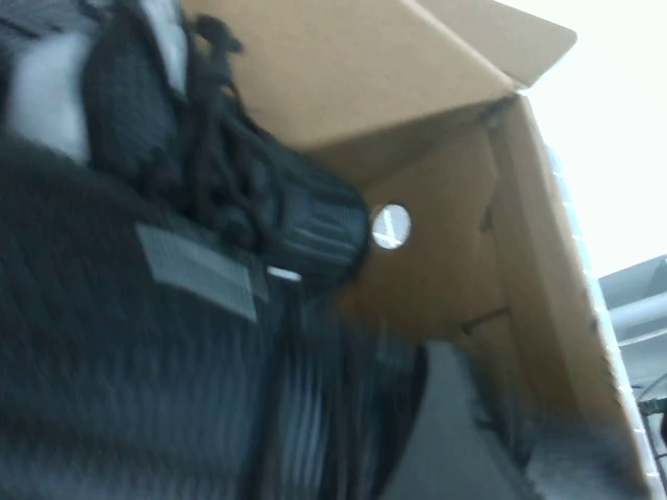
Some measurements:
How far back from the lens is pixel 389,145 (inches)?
Estimated at 12.0 inches.
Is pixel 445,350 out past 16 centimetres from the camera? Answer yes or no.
No.
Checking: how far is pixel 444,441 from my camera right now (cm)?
The camera is 7.2 centimetres from pixel 444,441.
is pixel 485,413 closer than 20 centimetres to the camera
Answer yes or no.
Yes.
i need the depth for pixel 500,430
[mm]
Around 76 millimetres.
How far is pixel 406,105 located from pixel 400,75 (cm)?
Roughly 1.9 centimetres in a straight line.
